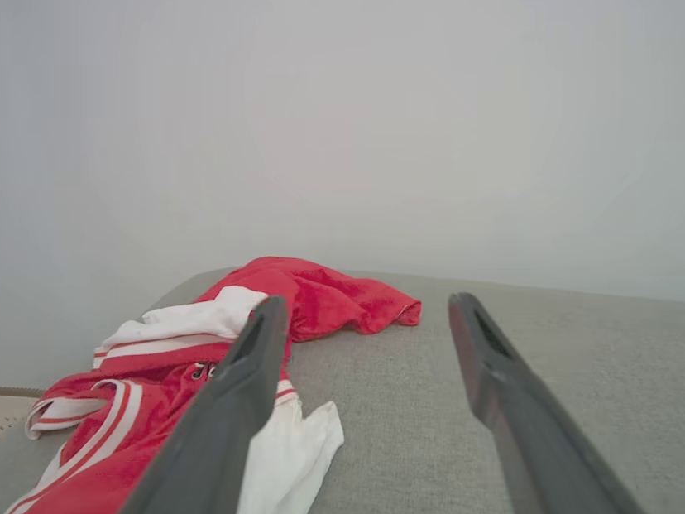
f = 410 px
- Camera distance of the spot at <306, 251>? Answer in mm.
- I'd say 673 millimeters.
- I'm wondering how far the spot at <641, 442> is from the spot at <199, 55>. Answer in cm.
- Just about 64.5 centimeters.
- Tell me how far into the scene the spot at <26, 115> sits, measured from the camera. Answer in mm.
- 645 millimeters from the camera.
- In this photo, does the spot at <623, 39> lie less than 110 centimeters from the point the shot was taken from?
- Yep.
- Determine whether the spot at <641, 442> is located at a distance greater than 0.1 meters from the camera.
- Yep.
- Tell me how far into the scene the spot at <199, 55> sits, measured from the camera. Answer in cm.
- 56.7 centimeters from the camera.
